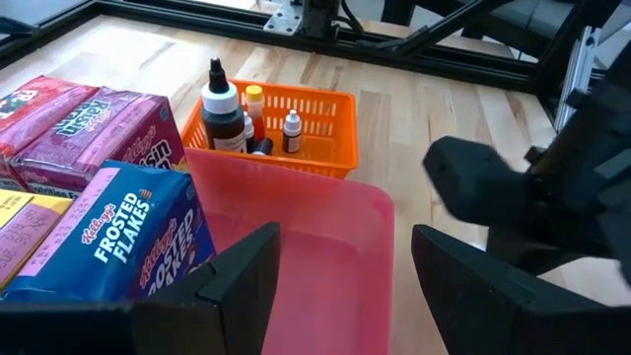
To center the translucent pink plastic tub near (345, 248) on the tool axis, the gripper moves 1 cm to the right and 9 cm down.
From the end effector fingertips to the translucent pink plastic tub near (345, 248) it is 17 cm.
